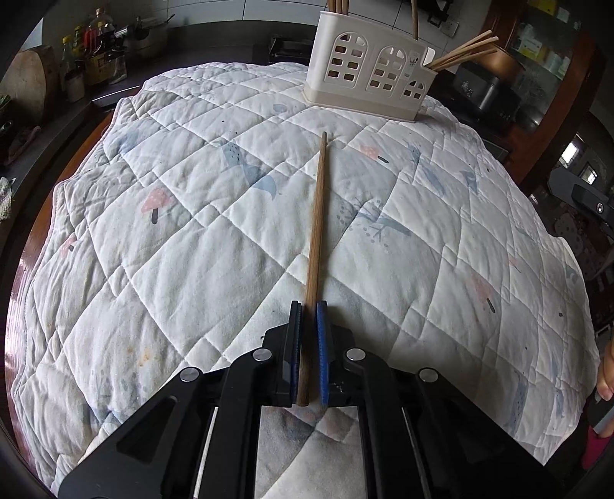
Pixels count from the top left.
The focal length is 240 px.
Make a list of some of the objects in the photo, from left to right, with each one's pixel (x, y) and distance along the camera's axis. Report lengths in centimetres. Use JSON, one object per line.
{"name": "white quilted cloth", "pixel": [181, 238], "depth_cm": 13.8}
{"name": "black kitchen appliance", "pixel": [281, 49], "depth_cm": 53.7}
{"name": "white plastic utensil holder", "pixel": [359, 65], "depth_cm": 23.7}

